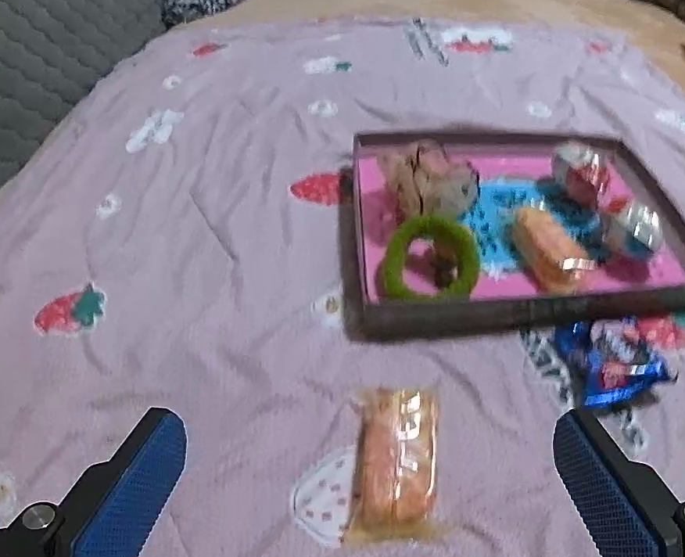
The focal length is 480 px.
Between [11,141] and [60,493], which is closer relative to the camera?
[60,493]

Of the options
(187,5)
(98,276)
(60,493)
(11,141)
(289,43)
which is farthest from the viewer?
(187,5)

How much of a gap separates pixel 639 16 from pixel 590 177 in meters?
1.18

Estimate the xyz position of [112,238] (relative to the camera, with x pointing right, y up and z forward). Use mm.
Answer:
(-211, 36, 407)

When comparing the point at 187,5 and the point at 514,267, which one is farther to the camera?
the point at 187,5

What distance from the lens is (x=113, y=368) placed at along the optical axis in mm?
307

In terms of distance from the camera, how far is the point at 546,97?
0.57 m

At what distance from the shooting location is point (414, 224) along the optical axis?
0.36 m

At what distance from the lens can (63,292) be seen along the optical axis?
35.4 centimetres

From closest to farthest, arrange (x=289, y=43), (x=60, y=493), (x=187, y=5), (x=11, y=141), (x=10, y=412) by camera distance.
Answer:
(x=60, y=493)
(x=10, y=412)
(x=11, y=141)
(x=289, y=43)
(x=187, y=5)

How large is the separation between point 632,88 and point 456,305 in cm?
58.0

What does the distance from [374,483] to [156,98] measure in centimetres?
58.4

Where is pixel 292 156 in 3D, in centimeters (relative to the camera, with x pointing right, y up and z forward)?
(-5.3, 12.8, 49.6)

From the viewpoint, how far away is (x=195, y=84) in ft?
2.08

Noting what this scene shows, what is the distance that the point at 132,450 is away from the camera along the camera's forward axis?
9.2cm

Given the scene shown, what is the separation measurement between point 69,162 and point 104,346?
1.004ft

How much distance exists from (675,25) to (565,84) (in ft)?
3.23

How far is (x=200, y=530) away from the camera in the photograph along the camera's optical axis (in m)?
0.23

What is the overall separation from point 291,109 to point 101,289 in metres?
0.33

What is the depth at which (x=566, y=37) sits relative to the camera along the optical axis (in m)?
0.80

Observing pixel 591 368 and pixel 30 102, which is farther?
pixel 30 102

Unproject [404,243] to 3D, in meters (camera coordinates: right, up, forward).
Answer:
(0.047, 0.026, 0.362)

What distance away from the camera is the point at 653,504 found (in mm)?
67
